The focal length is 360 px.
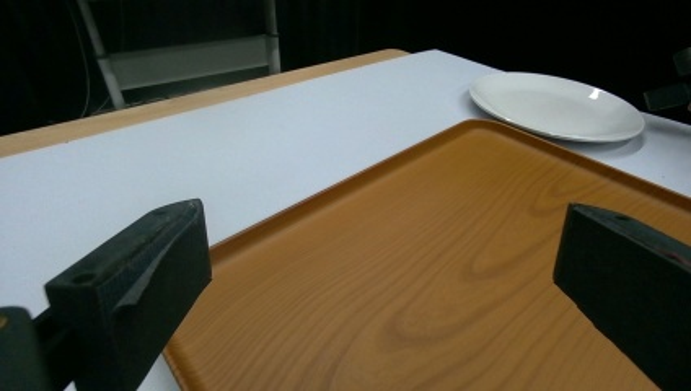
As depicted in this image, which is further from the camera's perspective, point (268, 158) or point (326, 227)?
point (268, 158)

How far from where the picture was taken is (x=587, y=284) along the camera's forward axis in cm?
7.9

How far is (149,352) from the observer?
66 mm

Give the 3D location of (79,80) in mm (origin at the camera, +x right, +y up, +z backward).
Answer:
(-1034, 447, -1360)

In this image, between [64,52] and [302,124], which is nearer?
[302,124]

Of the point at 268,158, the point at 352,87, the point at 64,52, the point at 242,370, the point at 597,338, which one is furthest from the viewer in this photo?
the point at 64,52

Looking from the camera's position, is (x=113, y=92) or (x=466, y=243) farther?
(x=113, y=92)

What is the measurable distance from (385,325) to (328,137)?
227mm

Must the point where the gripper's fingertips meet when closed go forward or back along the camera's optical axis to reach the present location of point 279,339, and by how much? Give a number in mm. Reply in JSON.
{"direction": "forward", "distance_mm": 80}

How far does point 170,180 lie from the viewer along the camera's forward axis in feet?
1.009

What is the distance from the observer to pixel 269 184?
30.9 centimetres

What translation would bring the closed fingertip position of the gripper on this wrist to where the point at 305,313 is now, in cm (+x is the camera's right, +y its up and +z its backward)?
(-3.3, -6.2, -9.4)

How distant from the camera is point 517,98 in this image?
480 millimetres

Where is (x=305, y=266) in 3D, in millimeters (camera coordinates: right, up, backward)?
(-27, -47, -236)

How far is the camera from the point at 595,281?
0.252 ft

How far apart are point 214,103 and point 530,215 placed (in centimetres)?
40.1

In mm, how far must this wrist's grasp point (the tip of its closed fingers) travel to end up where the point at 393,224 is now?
162

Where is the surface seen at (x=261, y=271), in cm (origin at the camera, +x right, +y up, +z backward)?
(-5.5, -4.9, -23.1)

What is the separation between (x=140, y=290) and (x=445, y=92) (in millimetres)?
499

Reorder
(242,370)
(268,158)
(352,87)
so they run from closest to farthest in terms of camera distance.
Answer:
(242,370)
(268,158)
(352,87)

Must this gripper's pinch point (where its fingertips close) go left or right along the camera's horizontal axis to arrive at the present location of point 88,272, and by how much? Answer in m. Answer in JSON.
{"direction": "left", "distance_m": 0.052}

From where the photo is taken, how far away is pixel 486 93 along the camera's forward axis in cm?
47.6

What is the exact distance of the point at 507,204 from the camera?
0.977ft

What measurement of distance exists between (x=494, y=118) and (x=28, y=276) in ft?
1.521

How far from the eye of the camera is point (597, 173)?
0.333m

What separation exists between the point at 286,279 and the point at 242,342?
0.048 meters

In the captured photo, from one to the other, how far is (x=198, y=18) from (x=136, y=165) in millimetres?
1445
